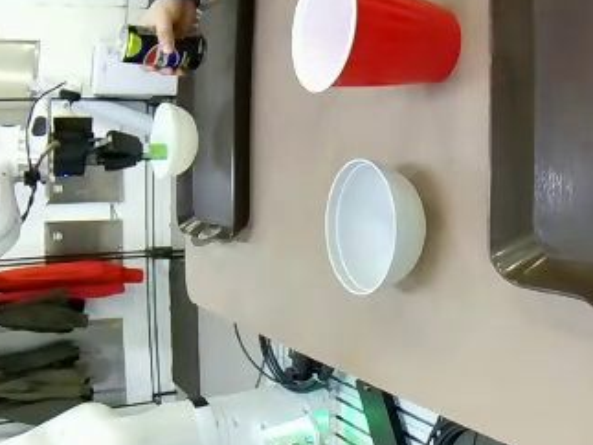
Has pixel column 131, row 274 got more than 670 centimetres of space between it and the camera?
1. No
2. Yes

1

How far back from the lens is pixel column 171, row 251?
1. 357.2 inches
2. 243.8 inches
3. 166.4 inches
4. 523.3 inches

3

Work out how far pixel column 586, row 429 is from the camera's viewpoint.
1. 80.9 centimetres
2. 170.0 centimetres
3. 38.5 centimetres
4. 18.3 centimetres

3

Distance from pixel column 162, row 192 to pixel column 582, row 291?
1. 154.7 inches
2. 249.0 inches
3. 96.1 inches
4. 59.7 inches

1

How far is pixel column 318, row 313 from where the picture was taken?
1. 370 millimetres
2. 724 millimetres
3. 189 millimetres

2

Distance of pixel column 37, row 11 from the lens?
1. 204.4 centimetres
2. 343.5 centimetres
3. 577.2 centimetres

2

